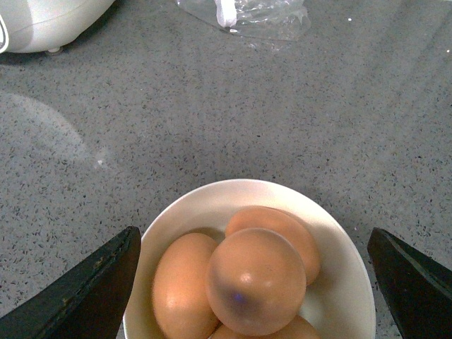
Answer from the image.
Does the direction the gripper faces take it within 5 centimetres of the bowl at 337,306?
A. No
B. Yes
A
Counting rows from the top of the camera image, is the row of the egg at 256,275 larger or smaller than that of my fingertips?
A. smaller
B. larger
B
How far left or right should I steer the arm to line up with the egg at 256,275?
right by 0.3 centimetres
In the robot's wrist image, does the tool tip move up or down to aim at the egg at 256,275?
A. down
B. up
A
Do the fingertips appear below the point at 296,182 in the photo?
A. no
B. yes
B
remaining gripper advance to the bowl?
1.7 centimetres
